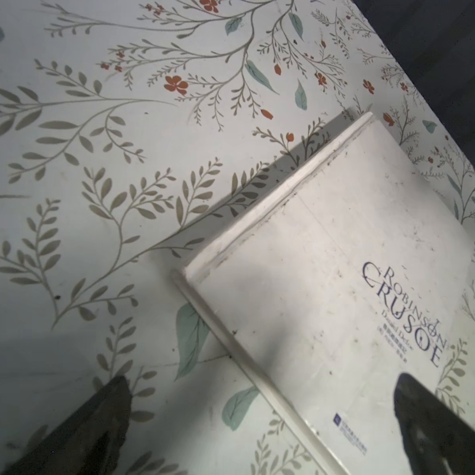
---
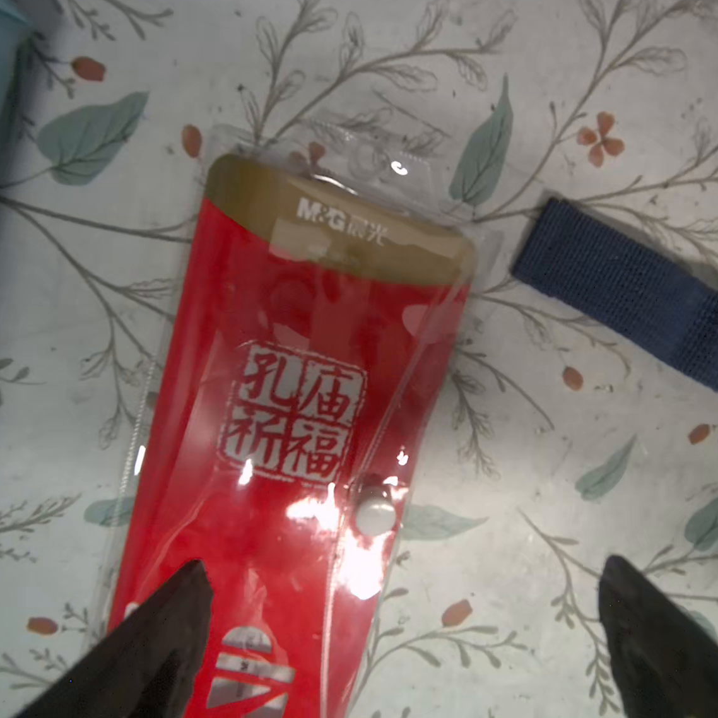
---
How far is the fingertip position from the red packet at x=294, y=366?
0.060 metres
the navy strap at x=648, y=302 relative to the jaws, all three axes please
0.076 metres right; 0.040 metres up; 0.056 metres forward
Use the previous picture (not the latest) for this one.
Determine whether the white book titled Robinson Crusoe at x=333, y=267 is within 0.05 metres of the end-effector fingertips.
no
